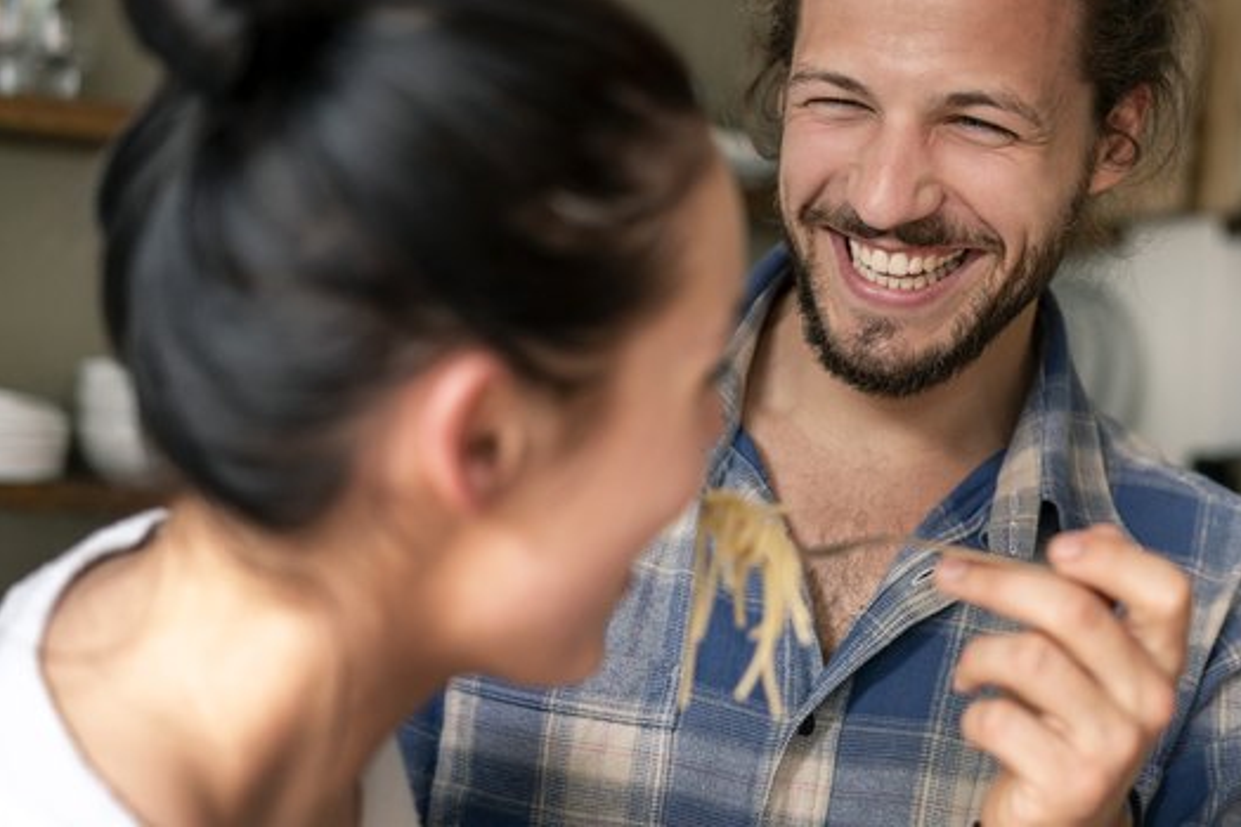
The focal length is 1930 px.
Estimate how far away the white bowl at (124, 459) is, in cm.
312.4
